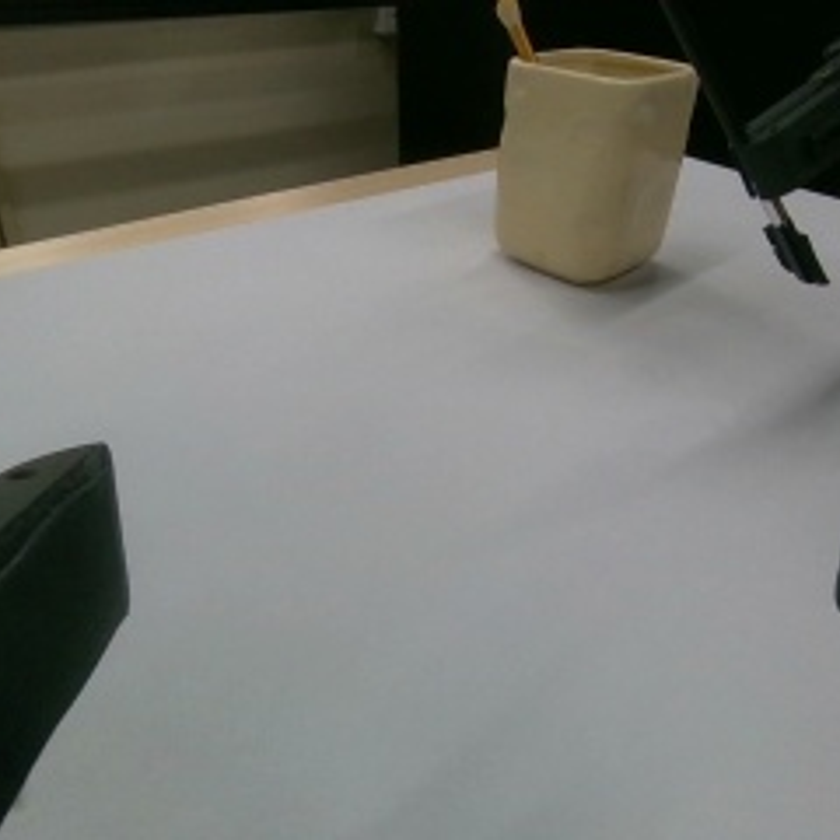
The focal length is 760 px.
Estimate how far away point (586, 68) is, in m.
0.439
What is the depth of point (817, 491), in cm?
28.3
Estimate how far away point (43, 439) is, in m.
0.294
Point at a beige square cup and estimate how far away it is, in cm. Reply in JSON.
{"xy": [600, 103], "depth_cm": 37.0}
